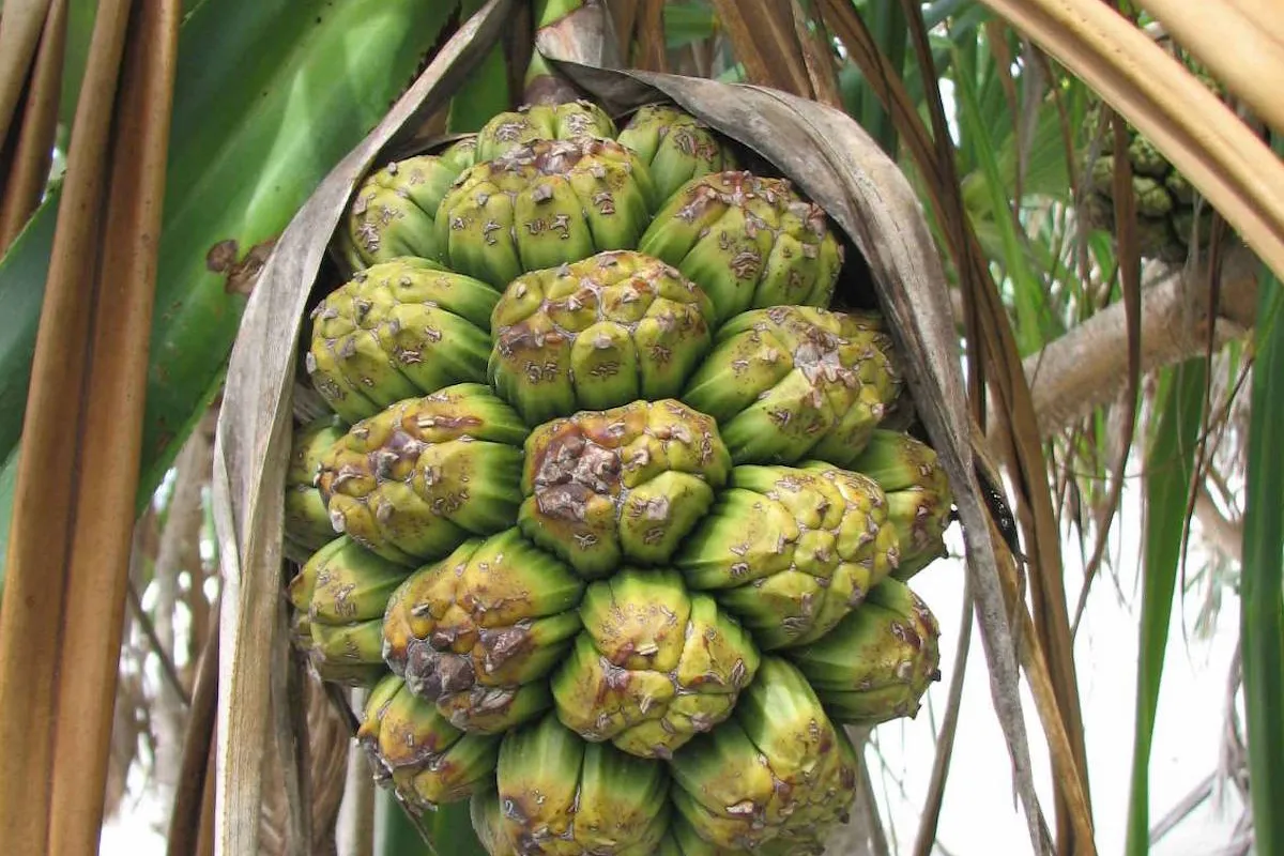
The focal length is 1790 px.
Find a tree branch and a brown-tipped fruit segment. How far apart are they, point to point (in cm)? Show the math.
Tree branch: pixel (1163, 339), depth ~ 96.6 cm
Brown-tipped fruit segment: pixel (597, 335), depth ~ 50.5 cm
Gap across the image ~ 29.4 cm
Depth gap = 96.6 - 50.5 = 46.1 cm
Distance = sqrt(gap across the image**2 + depth gap**2) = sqrt(29.4**2 + 46.1**2) = 54.7 cm
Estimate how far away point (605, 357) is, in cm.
50.9
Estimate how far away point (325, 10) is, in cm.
59.2
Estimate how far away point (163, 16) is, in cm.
54.1
